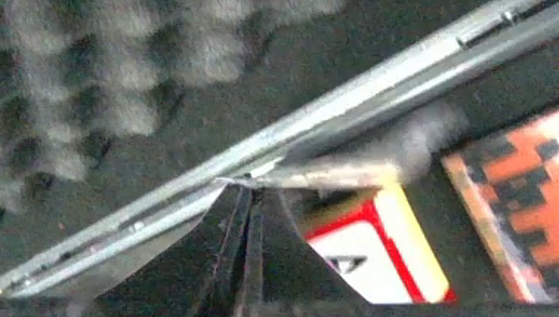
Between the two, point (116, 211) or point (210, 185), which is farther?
point (116, 211)

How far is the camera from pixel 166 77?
0.507 feet

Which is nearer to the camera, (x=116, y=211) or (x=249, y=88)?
(x=249, y=88)

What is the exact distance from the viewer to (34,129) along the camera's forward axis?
172 millimetres

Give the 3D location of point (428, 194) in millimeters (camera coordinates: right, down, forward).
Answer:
(32, 8, 138)

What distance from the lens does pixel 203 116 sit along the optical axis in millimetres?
162

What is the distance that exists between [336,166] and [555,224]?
0.048 metres

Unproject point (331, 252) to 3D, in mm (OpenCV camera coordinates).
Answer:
(11, 20, 138)

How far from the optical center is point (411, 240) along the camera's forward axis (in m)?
0.138

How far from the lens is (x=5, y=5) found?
0.416ft

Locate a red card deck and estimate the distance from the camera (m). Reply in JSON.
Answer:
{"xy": [371, 243], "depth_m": 0.135}

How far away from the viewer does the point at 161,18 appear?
0.436 ft

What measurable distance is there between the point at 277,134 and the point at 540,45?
2.37 inches

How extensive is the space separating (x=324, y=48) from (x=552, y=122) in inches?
2.02

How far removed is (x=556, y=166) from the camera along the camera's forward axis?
0.107 meters

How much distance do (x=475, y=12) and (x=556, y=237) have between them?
43mm

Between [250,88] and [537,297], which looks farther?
[250,88]

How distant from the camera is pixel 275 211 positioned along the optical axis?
122 millimetres
